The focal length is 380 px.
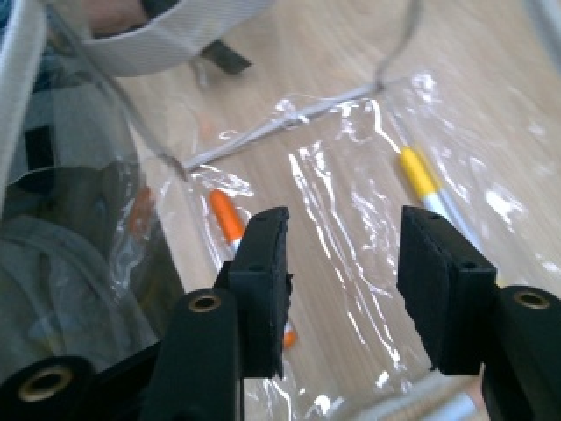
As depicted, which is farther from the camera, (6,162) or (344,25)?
(344,25)

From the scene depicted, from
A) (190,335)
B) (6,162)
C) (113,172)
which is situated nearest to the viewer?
(190,335)

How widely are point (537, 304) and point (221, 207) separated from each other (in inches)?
10.53

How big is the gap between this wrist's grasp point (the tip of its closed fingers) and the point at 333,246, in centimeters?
19.7

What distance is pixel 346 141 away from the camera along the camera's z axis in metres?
0.331

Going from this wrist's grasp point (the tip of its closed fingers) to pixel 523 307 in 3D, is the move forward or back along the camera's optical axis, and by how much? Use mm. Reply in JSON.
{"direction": "back", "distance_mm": 48}

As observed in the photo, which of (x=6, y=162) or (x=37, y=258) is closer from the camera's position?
(x=6, y=162)

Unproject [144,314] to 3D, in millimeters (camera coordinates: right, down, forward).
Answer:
(-118, 91, 343)

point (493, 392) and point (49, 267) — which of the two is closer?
point (493, 392)

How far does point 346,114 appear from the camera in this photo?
338mm

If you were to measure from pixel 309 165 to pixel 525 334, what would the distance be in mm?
276

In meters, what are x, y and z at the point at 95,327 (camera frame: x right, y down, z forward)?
(-0.150, 0.095, 0.323)

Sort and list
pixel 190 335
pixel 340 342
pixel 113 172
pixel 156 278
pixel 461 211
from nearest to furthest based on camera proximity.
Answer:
pixel 190 335 < pixel 340 342 < pixel 461 211 < pixel 156 278 < pixel 113 172

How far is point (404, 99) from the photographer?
339 millimetres

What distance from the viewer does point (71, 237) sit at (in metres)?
0.372

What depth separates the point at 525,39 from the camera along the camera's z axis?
0.350 m

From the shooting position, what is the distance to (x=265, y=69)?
0.359m

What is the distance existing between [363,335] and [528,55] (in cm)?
30.6

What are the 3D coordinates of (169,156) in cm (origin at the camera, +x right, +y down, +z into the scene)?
(-9.5, -4.6, 33.8)

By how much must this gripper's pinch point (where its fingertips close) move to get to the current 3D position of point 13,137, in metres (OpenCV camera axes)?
(-0.101, -0.029, 0.014)

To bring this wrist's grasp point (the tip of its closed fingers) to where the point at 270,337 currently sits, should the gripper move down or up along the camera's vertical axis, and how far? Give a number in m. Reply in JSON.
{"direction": "down", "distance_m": 0.019}

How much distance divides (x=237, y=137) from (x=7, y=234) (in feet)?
0.733

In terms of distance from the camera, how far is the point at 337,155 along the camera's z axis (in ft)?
1.076

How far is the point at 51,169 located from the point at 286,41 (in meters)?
0.265

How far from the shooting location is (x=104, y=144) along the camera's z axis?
0.371 metres

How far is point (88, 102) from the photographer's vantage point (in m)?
0.388

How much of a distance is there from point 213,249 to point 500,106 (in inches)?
11.22
